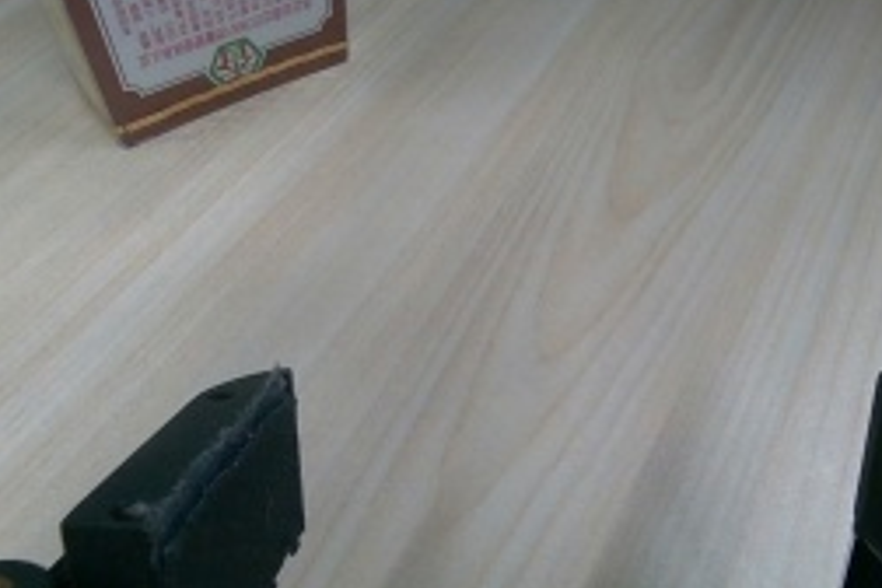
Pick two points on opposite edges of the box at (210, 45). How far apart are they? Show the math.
Real size ≈ 6.2 cm
Opposite edges: (71, 45), (348, 45)
Size in the image = 348 - 71 = 277 px
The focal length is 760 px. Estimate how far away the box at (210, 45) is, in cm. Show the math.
Distance = focal length × real size / size in the image = 760 × 6.2 / 277 = 17.0 cm
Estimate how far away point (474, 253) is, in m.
0.166
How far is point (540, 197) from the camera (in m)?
0.176
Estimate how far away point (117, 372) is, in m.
0.142
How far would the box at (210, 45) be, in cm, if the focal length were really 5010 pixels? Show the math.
Distance = focal length × real size / size in the image = 5010 × 6.2 / 277 = 112.1 cm
